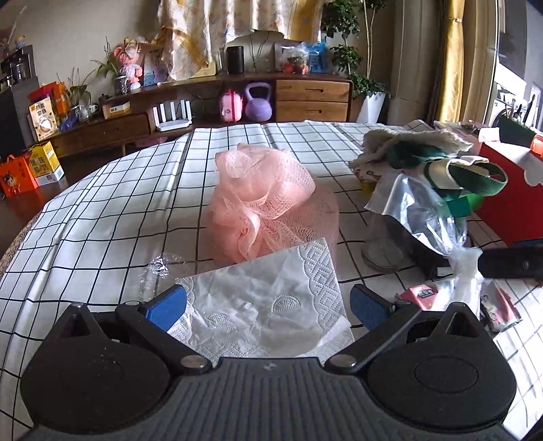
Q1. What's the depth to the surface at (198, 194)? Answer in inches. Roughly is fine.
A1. 12 in

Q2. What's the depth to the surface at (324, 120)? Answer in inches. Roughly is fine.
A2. 60 in

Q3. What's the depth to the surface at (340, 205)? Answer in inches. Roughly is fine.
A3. 12 in

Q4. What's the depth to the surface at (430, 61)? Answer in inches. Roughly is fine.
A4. 46 in

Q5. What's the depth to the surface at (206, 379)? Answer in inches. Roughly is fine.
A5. 2 in

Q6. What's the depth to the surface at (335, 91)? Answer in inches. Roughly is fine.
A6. 56 in

